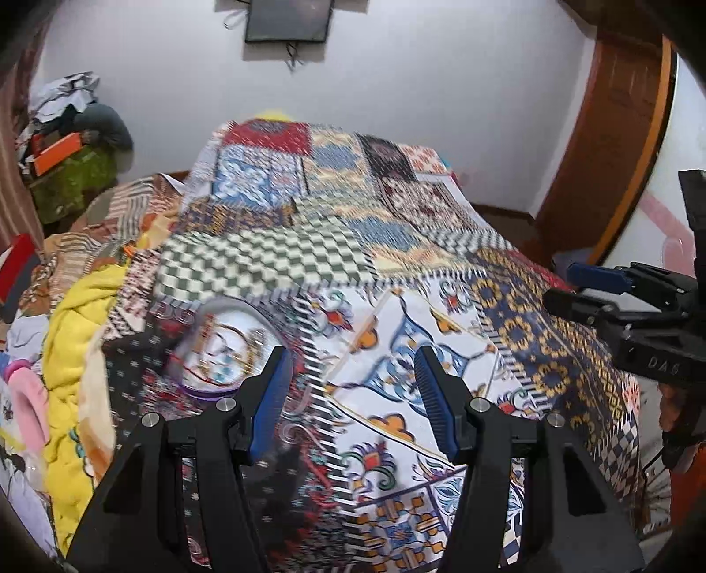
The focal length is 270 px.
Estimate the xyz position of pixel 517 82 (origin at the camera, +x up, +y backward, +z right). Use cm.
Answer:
(133.0, -116.1, 107.4)

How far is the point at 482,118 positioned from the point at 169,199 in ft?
5.832

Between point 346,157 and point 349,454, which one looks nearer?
point 349,454

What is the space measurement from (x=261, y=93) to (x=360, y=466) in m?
1.527

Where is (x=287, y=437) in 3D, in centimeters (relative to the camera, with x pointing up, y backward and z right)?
(-11.9, -18.2, -5.2)

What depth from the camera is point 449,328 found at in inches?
10.96

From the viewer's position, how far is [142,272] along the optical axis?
0.278 meters

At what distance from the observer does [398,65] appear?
108.6 cm

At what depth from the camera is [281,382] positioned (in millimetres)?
100

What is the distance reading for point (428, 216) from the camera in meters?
0.610

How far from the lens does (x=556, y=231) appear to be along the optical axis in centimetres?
167.6

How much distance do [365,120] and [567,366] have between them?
1.505 meters

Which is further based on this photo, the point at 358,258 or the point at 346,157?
the point at 346,157

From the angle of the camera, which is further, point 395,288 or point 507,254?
point 507,254

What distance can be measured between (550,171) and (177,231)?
8.092 feet

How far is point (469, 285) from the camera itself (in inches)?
12.75

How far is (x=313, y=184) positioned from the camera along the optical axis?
58.7cm
